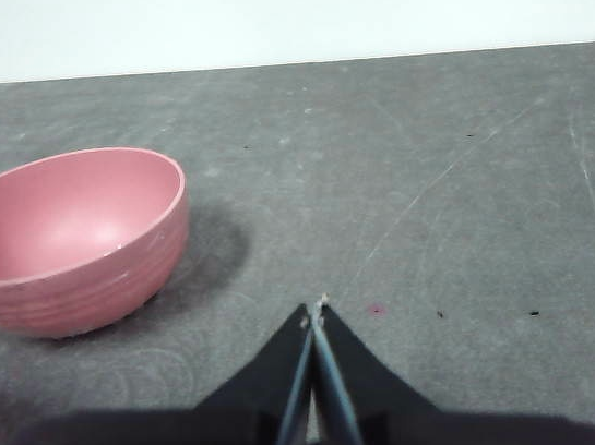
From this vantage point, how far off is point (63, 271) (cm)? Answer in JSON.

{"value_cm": 23.6}

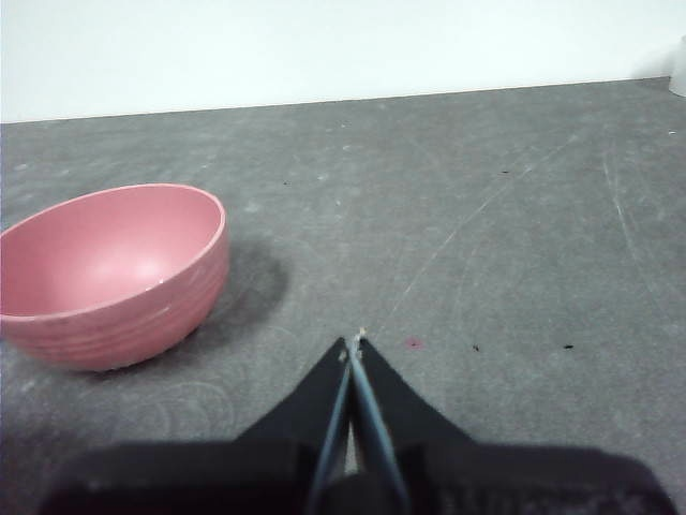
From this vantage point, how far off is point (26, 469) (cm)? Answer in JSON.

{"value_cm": 24.7}

